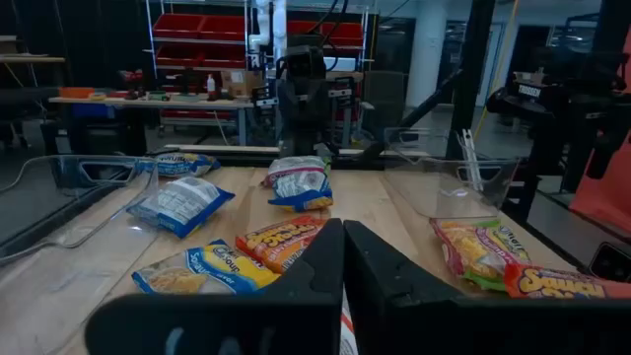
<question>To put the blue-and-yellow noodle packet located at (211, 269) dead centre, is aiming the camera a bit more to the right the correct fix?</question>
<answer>No.</answer>
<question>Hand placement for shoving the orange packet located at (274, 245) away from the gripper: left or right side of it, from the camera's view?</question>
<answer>Right.</answer>
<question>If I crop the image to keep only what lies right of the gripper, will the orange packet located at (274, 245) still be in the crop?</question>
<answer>No.</answer>
